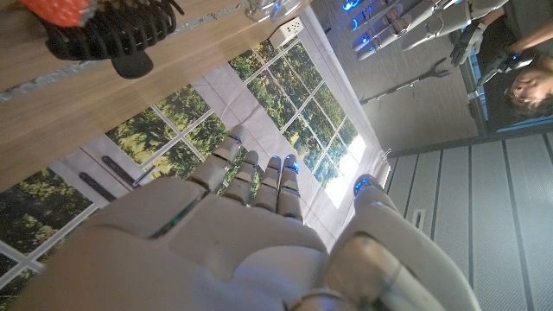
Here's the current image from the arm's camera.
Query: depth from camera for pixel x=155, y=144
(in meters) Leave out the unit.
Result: 0.460
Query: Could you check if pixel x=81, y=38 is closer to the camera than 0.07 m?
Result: No
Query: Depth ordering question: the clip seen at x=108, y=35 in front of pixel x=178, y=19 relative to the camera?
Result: Yes
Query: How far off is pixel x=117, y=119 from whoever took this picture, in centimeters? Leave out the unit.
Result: 38.9
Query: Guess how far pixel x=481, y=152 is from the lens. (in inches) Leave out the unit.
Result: 65.1
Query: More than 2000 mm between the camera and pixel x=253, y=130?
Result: No
